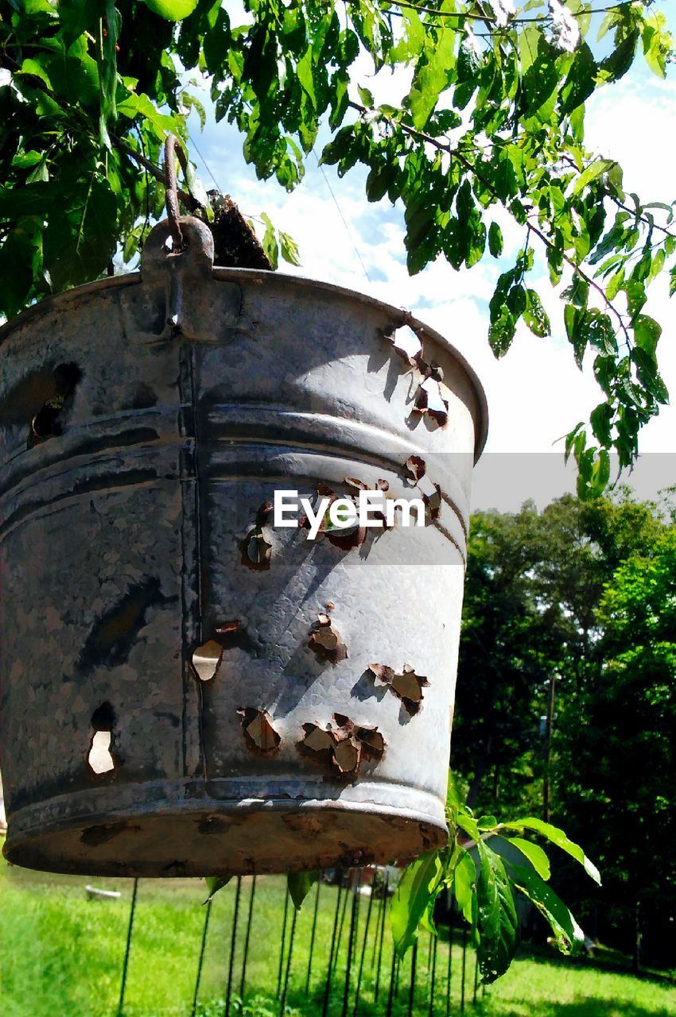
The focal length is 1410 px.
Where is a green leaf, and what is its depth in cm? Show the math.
Position in the image: (495, 916)
Opposite edges: (487, 845), (498, 977)
Size in pixels = √((498 - 487)² + (977 - 845)²) = 132 px
Physical size ≈ 6.5 cm
Distance from the camera = focal length · physical size / size in pixels = 1410 · 6.5 / 132 = 69.4 cm
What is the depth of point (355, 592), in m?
0.51
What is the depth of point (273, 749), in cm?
48.3
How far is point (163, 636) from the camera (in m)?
0.49
